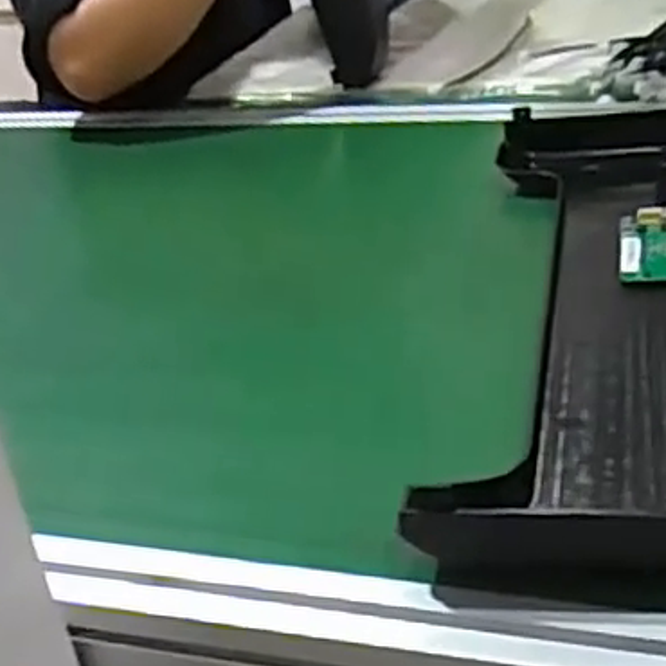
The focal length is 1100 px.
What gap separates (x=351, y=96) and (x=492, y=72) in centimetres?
14.0

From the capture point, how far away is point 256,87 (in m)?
1.170

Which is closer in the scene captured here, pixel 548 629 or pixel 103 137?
pixel 548 629

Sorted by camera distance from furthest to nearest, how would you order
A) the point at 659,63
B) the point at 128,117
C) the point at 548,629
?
the point at 128,117
the point at 659,63
the point at 548,629

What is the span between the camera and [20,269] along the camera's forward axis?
119.6 cm

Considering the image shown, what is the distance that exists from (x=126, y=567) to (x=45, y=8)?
2.391ft

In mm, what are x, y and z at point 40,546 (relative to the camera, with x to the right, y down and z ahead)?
(-126, 93, 484)

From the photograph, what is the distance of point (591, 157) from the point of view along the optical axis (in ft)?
2.754

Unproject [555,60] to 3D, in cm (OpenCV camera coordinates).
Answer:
(21.6, -26.3, 106.8)

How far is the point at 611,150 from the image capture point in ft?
2.717

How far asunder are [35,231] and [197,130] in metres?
0.201

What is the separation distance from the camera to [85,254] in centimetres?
120.9

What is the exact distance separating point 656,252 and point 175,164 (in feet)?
2.083

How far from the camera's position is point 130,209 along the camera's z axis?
1207 millimetres

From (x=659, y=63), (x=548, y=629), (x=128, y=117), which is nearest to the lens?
(x=548, y=629)

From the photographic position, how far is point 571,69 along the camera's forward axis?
3.450 feet

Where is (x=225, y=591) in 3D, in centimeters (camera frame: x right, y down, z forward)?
(-4.9, 11.8, 50.4)

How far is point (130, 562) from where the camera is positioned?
0.495m

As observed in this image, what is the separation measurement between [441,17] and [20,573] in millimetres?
998

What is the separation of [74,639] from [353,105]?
70.4 cm

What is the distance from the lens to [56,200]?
3.873 ft
